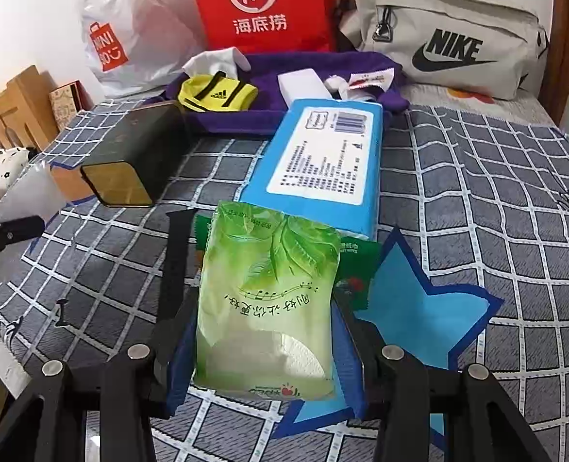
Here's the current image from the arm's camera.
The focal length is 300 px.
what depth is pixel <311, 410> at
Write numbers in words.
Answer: Sixteen centimetres
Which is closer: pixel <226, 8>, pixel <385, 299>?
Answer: Pixel <385, 299>
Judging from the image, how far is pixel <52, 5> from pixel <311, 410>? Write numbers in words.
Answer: One hundred seven centimetres
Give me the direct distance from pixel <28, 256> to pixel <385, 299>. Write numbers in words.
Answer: Thirty-nine centimetres
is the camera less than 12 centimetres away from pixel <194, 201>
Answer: No
